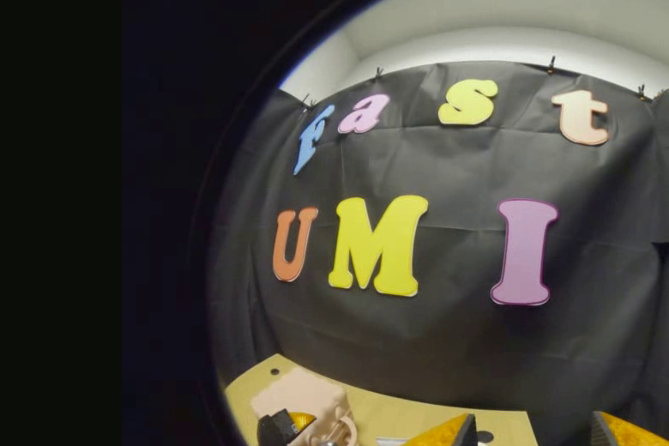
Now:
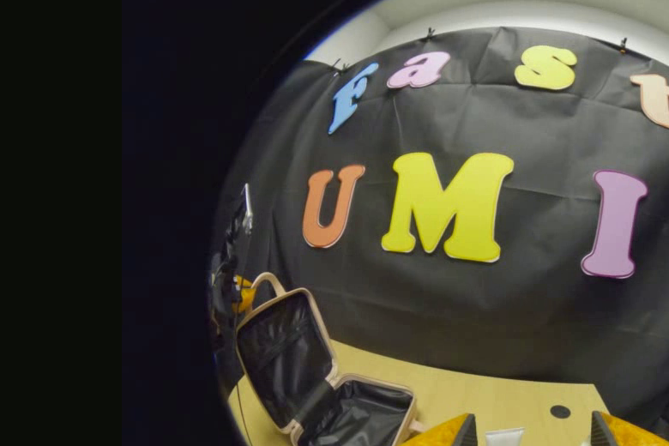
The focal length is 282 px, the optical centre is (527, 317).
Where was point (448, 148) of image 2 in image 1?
[377, 192]
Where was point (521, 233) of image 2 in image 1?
[435, 268]
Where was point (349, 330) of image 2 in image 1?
[310, 357]
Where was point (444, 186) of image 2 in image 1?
[373, 228]
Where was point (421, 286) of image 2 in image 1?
[359, 318]
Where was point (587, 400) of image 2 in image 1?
[515, 428]
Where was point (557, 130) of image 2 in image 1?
[471, 165]
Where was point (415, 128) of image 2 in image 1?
[354, 173]
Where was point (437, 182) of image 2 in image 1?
[368, 224]
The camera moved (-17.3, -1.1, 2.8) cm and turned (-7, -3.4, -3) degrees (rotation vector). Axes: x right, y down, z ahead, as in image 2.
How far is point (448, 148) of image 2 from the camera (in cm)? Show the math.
In image 1: (377, 192)
Lens distortion: too large to triangulate
Depth ≈ 61.6 cm
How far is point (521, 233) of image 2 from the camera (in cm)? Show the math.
In image 1: (435, 268)
Lens distortion: too large to triangulate
Depth ≈ 67.5 cm
